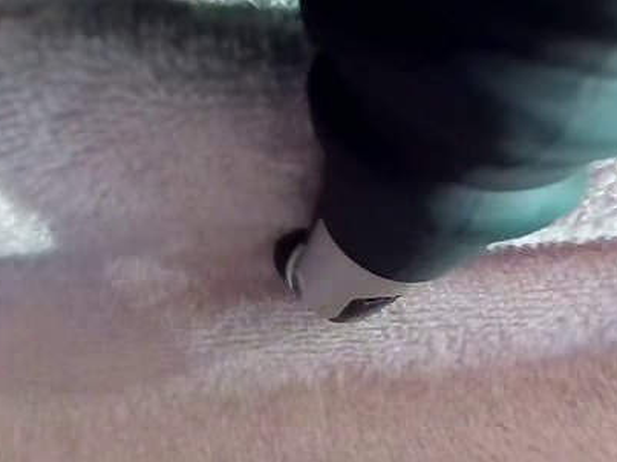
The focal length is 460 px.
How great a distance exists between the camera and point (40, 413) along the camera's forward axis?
14.8 centimetres

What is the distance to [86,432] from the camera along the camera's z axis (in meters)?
0.143

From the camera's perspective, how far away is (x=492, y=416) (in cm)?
11.1

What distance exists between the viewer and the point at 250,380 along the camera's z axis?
5.33 inches

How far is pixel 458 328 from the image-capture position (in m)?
0.112

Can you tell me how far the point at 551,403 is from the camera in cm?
11.1

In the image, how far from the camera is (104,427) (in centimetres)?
14.1

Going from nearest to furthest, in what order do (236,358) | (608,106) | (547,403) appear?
(608,106)
(547,403)
(236,358)

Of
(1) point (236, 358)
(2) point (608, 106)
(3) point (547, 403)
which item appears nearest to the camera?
(2) point (608, 106)

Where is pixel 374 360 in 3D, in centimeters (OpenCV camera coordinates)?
(1.7, 3.4, 12.2)

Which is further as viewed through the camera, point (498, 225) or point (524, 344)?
point (524, 344)

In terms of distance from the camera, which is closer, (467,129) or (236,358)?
(467,129)

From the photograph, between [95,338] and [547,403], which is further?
[95,338]

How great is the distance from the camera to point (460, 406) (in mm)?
112

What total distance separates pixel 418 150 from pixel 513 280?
0.058 metres

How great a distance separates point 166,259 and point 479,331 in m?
0.089

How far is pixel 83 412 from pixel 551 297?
13.7 centimetres

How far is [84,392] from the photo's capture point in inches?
5.72

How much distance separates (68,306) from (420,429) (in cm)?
11.1

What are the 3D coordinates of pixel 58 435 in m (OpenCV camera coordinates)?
(-0.076, 0.062, 0.146)

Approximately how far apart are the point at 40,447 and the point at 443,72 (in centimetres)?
15.7

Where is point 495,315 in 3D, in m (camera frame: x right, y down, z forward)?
(0.045, 0.020, 0.111)

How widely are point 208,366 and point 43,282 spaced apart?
60 mm
